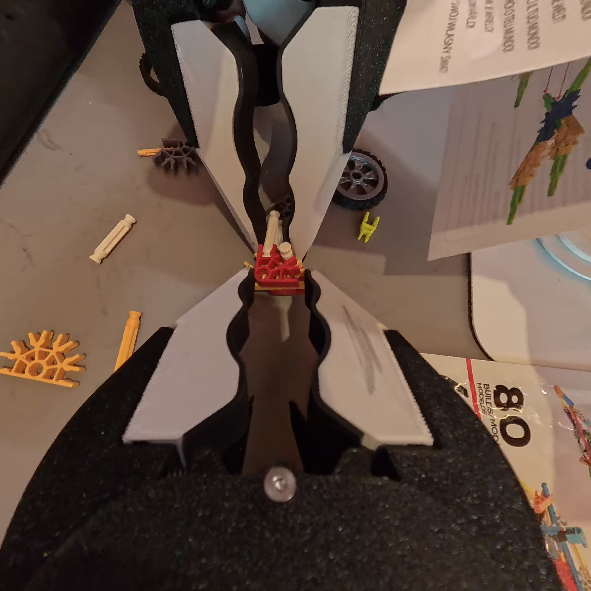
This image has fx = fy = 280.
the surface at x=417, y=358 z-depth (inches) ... 3.4
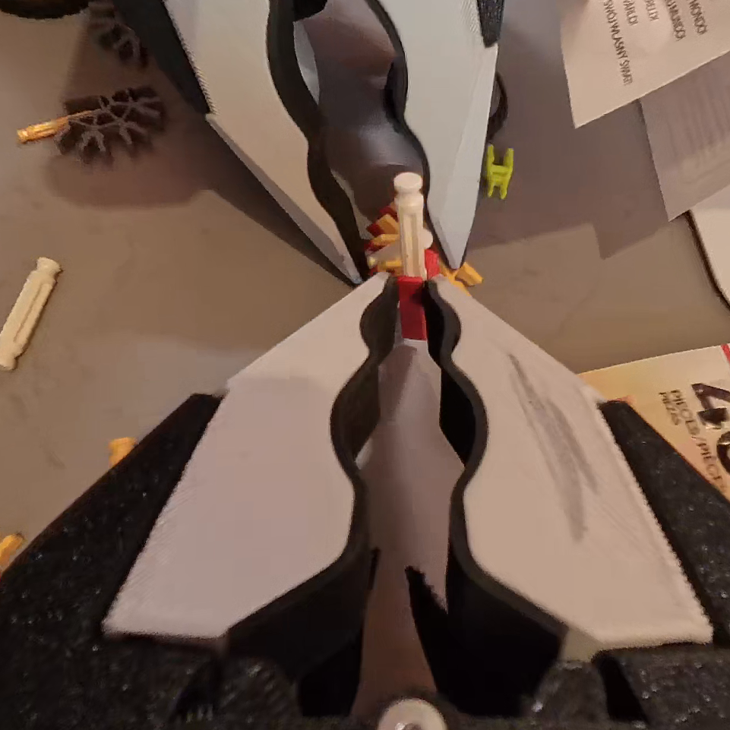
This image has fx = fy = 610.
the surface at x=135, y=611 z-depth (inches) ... 2.7
